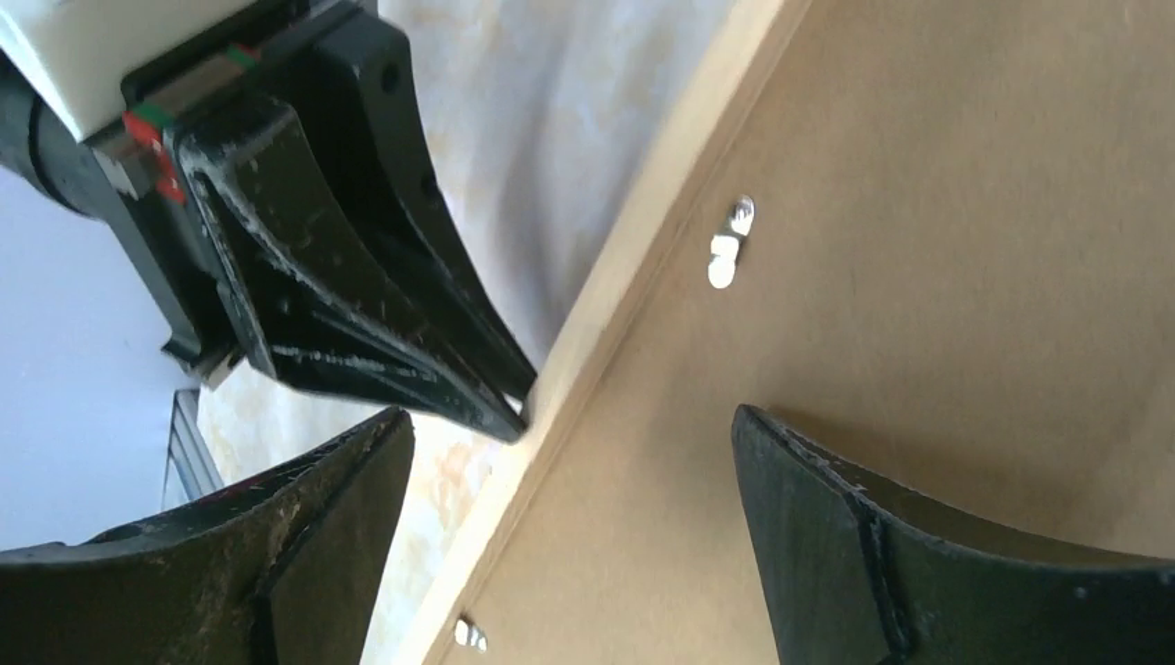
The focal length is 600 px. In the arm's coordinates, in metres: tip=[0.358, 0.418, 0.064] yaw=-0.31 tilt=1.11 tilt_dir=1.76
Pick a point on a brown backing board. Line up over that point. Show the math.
Brown backing board: pixel (940, 319)
Spot straight below the gripper: (660, 410)
Gap right in the image ≈ 0.073 m
Gap up in the image ≈ 0.024 m
Image right, in the arm's axes = (cos(yaw), sin(yaw)) = (cos(-0.31), sin(-0.31)) = (0.952, -0.305)
Image up, in the arm's axes = (-sin(yaw), cos(yaw)) = (0.305, 0.952)
Move = gap right × image right + gap up × image up = 0.073 × (0.952, -0.305) + 0.024 × (0.305, 0.952) = (0.077, 0.001) m
New position = tip + move = (0.358, 0.418) + (0.077, 0.001) = (0.435, 0.419) m
Distance to move = √(0.077² + 0.001²) = 0.077 m
Lined up already (within 0.02 m)? 0.077 ≥ 0.02, so no
